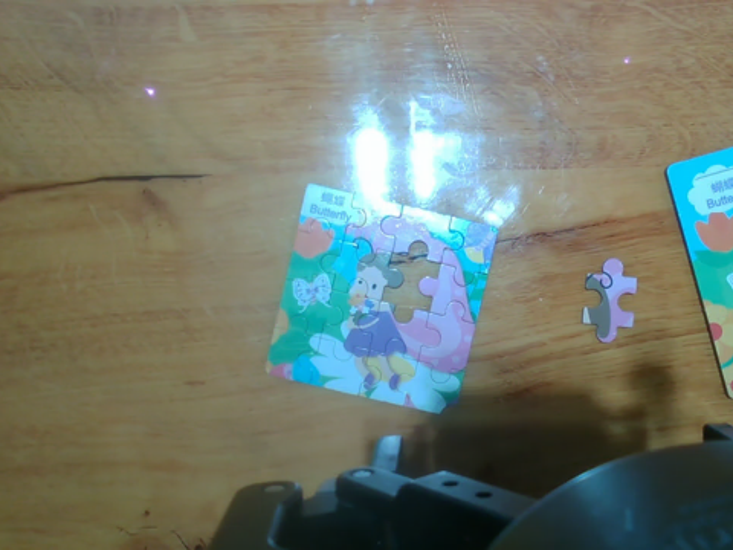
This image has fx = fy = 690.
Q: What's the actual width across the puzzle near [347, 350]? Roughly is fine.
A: 120 millimetres.
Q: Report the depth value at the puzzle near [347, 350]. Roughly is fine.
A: 426 millimetres.
